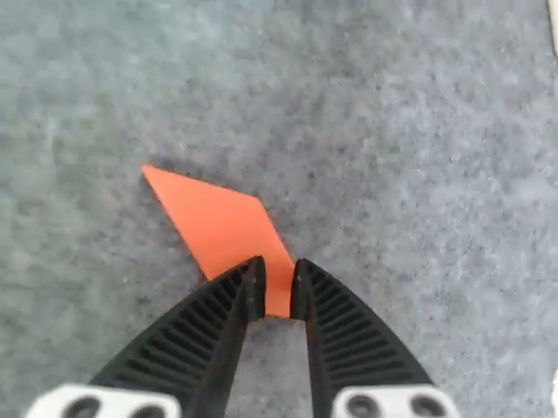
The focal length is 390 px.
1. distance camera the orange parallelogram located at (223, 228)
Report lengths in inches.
Around 5.2 inches
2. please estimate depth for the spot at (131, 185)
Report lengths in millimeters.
Around 121 millimeters
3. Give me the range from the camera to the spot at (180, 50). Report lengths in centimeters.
Around 12.5 centimeters
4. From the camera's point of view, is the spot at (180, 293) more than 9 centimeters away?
Yes
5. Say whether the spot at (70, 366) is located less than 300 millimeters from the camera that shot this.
Yes
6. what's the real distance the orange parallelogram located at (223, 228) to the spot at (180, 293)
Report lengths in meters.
Around 0.025 meters
